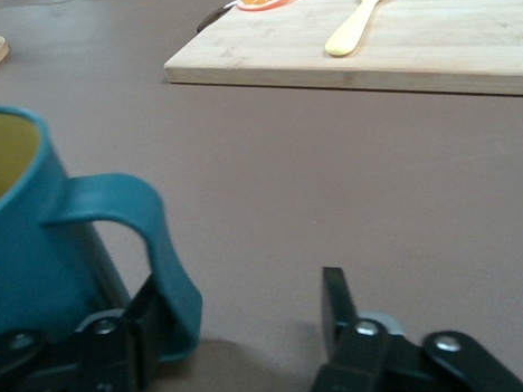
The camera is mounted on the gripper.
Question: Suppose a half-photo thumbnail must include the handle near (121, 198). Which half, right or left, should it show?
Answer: Left

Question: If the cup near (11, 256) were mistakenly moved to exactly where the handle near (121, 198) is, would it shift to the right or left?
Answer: Right

